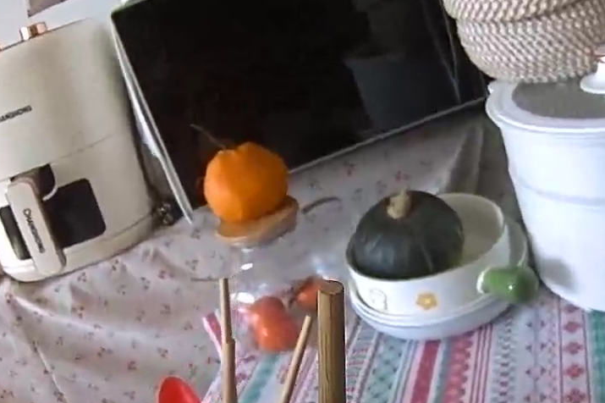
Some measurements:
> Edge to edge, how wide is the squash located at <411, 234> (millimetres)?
101mm, roughly.
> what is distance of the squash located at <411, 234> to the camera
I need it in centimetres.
It's about 54.7cm away.
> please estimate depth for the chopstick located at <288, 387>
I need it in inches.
I'd estimate 22.1in.
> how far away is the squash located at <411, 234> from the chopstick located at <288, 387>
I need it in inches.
I'd say 7.0in.
